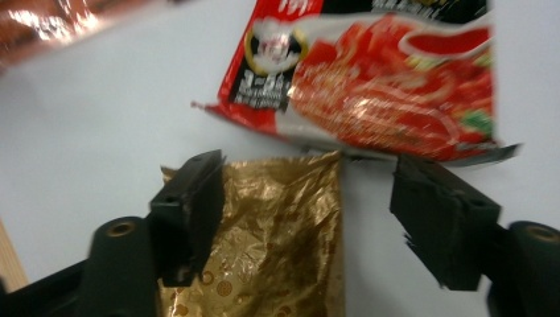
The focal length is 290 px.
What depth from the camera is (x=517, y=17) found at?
0.192m

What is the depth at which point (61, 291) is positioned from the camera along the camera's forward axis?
0.061m

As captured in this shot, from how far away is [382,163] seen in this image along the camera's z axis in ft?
0.531

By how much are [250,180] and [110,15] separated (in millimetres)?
193

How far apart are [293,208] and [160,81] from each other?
13.7 centimetres

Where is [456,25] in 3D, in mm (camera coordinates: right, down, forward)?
(105, -78, 168)

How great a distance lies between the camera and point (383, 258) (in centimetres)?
14.3

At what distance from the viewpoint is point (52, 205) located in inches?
6.80

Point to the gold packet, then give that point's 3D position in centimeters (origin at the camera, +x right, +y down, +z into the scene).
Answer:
(280, 238), at (0.1, 3.6, 12.8)

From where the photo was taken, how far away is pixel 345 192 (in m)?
0.158

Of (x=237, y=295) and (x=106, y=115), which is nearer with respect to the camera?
(x=237, y=295)

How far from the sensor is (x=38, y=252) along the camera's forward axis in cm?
16.2

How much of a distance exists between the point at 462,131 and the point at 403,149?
28mm

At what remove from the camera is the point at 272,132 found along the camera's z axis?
0.456ft

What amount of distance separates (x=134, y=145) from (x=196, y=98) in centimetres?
5.0

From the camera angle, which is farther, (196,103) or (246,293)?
(196,103)

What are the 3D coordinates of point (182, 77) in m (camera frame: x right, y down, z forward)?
(-0.067, -0.056, 0.200)
